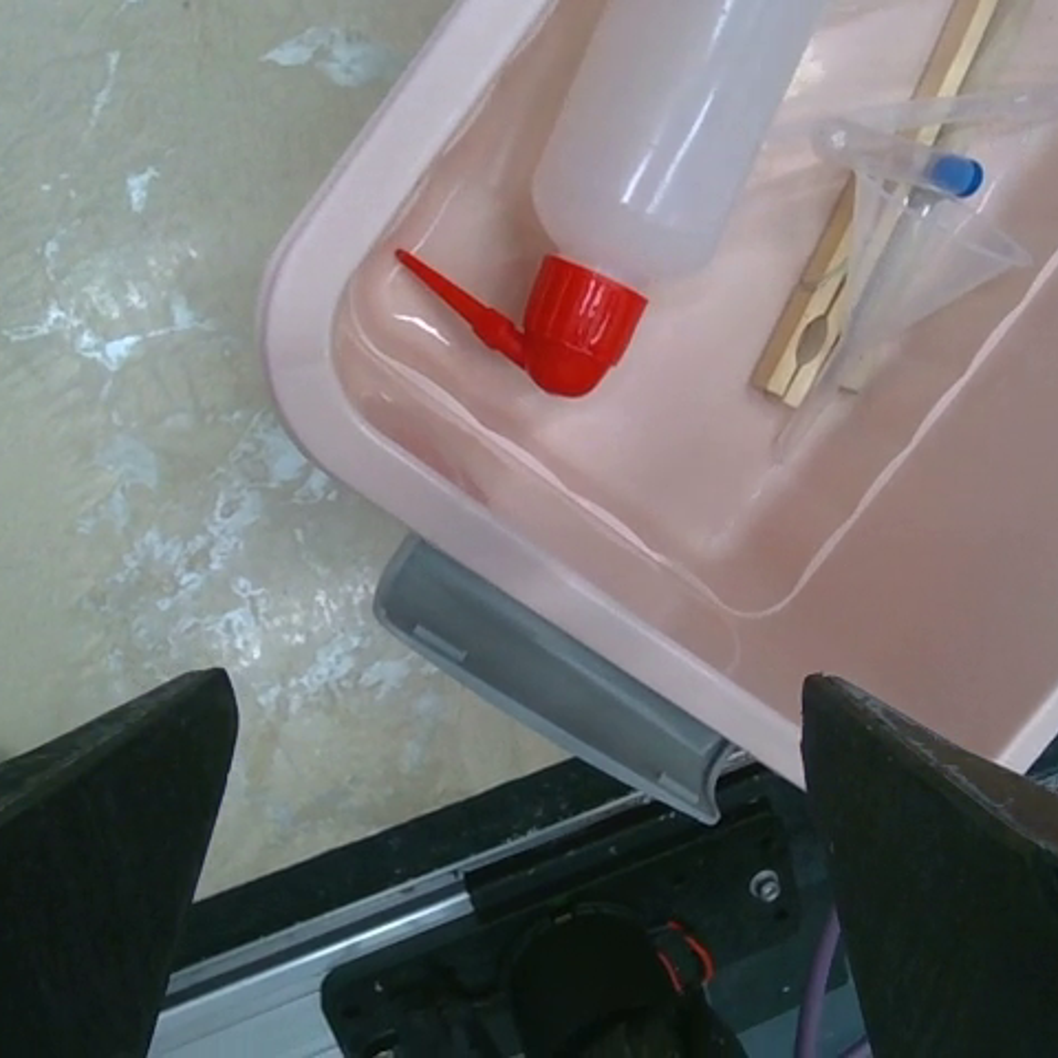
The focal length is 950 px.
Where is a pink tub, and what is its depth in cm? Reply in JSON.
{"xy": [942, 560], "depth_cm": 29.5}
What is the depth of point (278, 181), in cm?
28.8
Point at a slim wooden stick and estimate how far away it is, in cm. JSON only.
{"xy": [838, 274], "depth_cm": 33.7}
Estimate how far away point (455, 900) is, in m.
0.382
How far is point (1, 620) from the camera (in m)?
0.305
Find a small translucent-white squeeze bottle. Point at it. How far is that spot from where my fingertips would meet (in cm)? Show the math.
Where the fingertips would meet: pixel (514, 691), depth ≈ 14.8 cm
Small translucent-white squeeze bottle: pixel (688, 65), depth ≈ 25.8 cm
Forward = object depth - fingertip depth = 25.8 - 14.8 = 11.0 cm
Right of the fingertips ≈ 4.2 cm
Down from the fingertips ≈ -15.2 cm
Distance = sqrt(forward^2 + right^2 + down^2) = sqrt(11.0^2 + 4.2^2 + (-15.2)^2) = 19.2 cm
